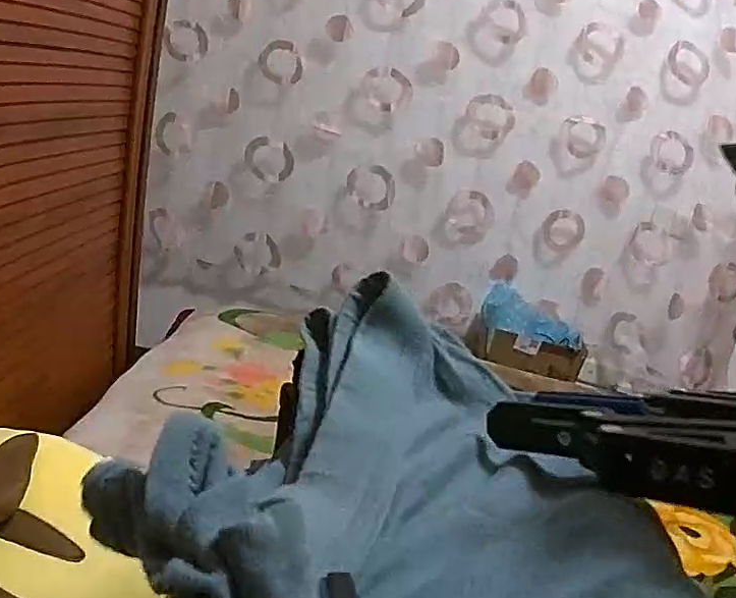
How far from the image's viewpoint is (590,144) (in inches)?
76.06

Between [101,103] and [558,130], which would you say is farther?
[558,130]

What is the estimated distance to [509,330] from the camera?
1.944 metres

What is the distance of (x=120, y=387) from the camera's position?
3.036 ft

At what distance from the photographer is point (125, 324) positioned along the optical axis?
116.6 cm

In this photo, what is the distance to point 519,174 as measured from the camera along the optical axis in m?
1.972

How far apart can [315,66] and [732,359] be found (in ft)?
5.727

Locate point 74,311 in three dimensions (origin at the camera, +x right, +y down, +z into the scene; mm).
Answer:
(-461, 5, 931)

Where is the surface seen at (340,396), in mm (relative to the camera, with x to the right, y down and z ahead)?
(-8, 30, 192)

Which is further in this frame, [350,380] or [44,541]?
[44,541]

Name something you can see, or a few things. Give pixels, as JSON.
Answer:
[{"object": "blue fleece pants", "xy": [497, 575]}]

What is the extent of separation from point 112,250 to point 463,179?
4.066ft

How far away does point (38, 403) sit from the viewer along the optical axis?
85.0 cm

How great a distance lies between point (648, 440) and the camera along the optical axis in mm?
184

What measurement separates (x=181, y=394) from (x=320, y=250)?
1174 mm

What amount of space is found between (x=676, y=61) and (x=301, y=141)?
4.189 feet

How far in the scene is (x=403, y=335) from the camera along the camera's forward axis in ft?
0.785

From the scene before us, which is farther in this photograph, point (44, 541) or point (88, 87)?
point (88, 87)
